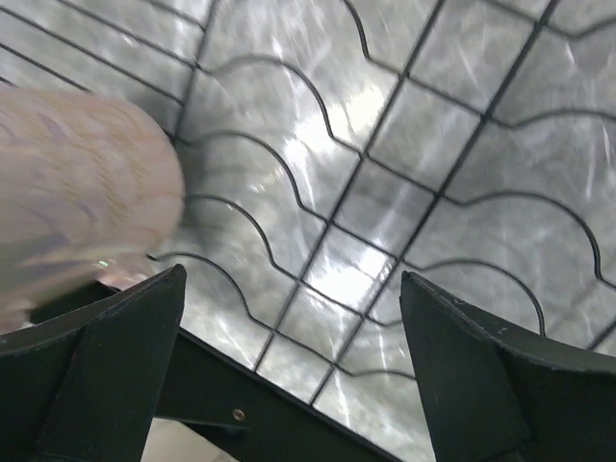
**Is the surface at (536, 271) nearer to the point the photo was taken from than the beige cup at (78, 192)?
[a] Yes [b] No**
b

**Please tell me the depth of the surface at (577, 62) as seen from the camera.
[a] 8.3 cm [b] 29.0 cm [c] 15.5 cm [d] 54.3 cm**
c

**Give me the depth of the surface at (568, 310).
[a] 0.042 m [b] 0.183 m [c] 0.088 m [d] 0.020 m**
b

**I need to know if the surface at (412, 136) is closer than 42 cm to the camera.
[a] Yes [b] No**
a

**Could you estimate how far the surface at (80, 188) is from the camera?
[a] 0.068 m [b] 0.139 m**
b

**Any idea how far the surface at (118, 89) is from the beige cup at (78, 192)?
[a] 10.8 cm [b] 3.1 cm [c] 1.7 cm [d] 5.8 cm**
a

